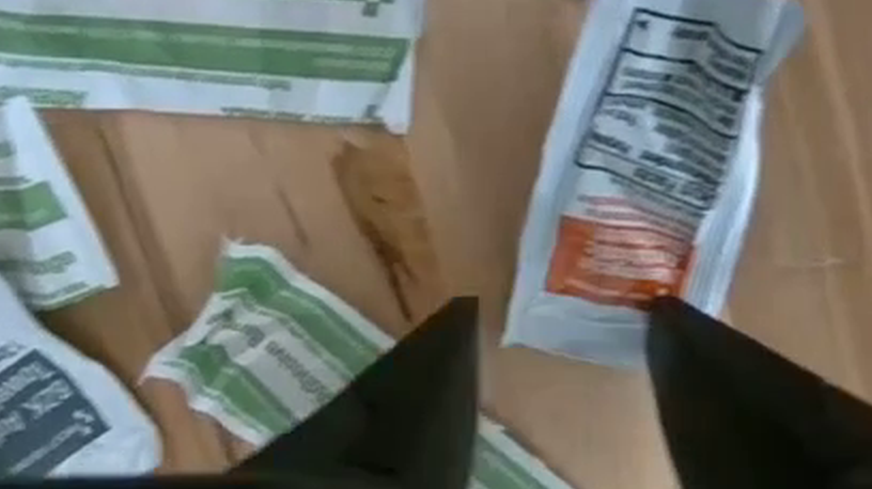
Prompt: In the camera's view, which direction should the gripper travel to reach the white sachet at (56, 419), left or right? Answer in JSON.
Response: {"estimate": "left"}

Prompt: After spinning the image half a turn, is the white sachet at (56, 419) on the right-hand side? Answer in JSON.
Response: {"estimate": "yes"}

